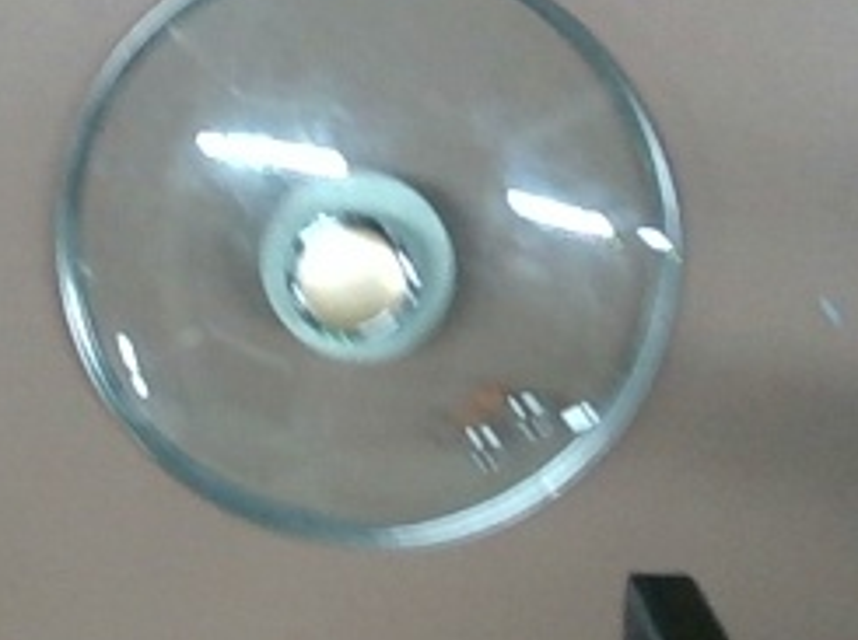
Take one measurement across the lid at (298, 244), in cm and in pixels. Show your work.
Physical size ≈ 24.6 cm
Opposite edges: (57, 244), (681, 244)
Size in the image = 681 - 57 = 624 px
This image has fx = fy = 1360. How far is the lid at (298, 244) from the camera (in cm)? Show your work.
Depth = focal length · physical size / size in the image = 1360 · 24.6 / 624 = 53.6 cm
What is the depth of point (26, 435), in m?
0.559
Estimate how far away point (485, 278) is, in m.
0.532
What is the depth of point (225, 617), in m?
0.558
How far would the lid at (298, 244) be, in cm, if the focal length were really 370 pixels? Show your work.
Depth = focal length · physical size / size in the image = 370 · 24.6 / 624 = 14.6 cm
